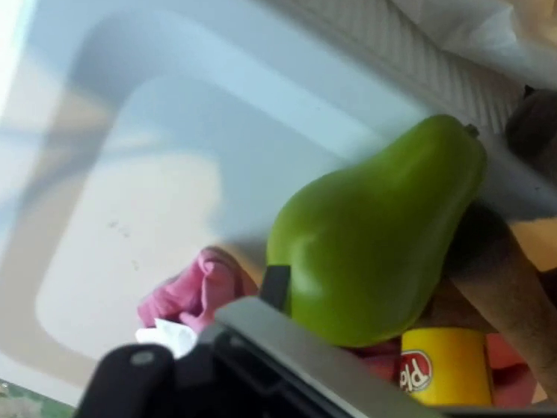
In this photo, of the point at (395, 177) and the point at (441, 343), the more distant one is the point at (441, 343).
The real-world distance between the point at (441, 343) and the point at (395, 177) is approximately 0.10m.
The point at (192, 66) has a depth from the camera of 0.21m.
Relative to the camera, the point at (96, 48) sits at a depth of 0.20m.
